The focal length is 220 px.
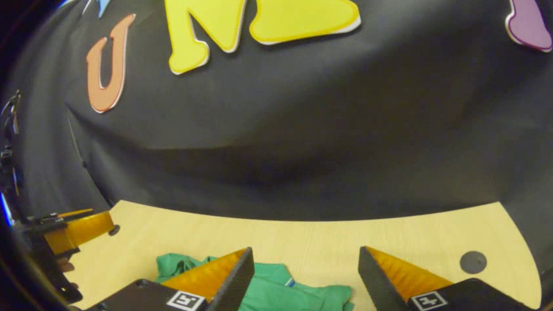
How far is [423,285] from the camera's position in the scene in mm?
63

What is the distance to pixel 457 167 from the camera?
25.2 cm

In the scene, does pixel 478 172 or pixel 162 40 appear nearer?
pixel 478 172

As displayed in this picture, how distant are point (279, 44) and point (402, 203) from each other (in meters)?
0.371

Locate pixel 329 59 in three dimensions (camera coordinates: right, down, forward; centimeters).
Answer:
(6.3, -14.0, 23.7)

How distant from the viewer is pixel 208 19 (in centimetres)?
25.2

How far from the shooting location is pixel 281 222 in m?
0.398

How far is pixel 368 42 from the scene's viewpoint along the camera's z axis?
0.202 meters

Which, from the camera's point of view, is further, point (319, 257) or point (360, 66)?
point (319, 257)

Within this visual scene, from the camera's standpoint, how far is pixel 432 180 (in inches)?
11.16

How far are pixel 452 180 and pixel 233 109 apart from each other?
0.404m

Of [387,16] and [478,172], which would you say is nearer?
[387,16]

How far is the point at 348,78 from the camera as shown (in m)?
0.243

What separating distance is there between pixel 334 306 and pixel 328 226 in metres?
0.176

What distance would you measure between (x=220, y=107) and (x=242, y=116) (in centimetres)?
4.5

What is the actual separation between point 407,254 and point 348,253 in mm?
99

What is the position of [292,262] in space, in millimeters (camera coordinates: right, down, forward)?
(20, 198, 302)

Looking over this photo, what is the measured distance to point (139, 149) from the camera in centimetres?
49.1

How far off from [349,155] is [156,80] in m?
0.408

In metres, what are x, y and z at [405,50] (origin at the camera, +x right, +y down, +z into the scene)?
(0.151, -0.151, 0.189)

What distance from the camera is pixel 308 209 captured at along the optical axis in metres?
0.419

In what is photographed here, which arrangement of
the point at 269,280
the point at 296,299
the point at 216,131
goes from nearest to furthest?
the point at 296,299, the point at 269,280, the point at 216,131

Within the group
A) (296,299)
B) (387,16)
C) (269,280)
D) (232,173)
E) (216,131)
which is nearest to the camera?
(387,16)
